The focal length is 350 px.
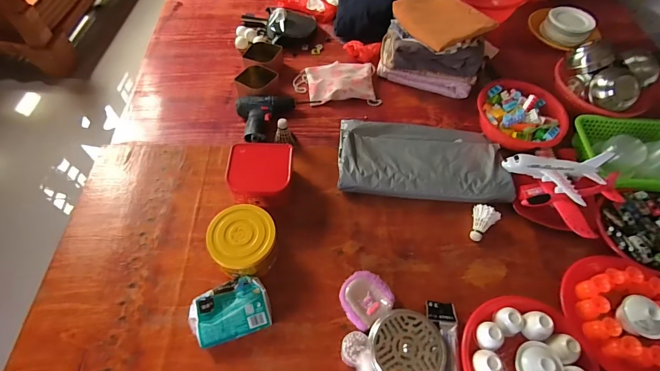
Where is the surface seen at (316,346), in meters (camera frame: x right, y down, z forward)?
(-0.026, 0.323, 0.708)

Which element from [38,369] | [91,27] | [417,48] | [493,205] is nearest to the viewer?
[38,369]

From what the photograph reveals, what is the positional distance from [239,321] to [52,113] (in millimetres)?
1787

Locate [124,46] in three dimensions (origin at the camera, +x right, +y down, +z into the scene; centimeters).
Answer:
(-116.7, -78.8, 200.4)

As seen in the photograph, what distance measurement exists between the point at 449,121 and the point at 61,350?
3.496 ft

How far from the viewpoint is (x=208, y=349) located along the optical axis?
2.262ft

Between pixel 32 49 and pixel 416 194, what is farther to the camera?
pixel 32 49

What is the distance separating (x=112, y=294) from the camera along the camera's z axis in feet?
2.459

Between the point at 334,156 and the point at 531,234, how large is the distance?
1.705 feet

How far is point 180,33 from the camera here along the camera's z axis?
48.60 inches

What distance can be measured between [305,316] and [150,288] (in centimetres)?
34.1

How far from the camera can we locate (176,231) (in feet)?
2.739

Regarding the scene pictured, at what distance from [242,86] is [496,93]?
2.398ft

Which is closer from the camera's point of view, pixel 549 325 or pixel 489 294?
pixel 549 325

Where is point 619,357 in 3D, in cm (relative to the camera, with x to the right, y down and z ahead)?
(56.9, 33.8, 69.4)

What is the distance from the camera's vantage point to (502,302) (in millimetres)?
731

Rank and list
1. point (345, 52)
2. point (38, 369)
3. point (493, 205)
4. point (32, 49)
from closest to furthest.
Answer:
point (38, 369) → point (493, 205) → point (345, 52) → point (32, 49)

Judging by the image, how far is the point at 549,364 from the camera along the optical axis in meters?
0.631

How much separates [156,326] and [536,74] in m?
1.308

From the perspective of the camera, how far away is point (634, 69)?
0.953 m

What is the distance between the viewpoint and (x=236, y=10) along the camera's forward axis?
4.301ft

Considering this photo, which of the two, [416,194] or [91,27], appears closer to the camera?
[416,194]

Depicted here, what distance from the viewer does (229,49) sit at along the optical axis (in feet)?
3.881
